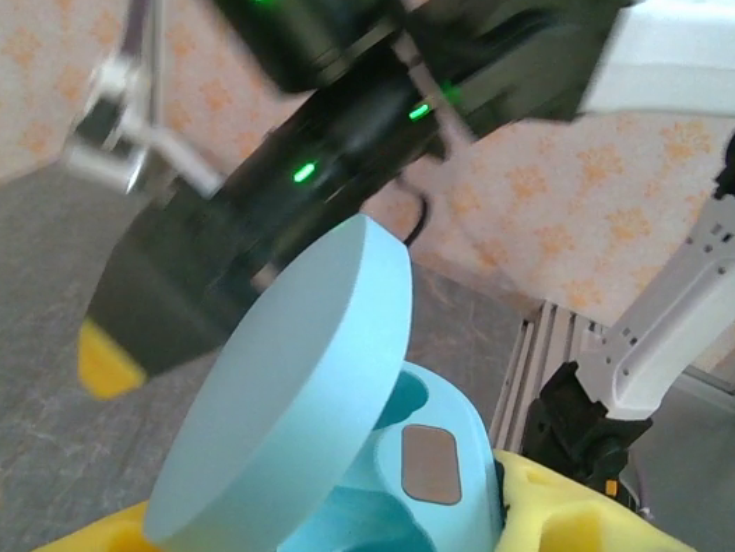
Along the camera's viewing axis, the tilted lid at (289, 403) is 0.054 m out.
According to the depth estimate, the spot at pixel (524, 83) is 0.231 m from the camera.
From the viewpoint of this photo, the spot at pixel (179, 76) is 0.884 m away.
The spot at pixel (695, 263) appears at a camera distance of 0.401 m.
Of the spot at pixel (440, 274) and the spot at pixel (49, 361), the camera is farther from the spot at pixel (440, 274).
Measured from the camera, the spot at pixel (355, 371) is 0.057 m away.
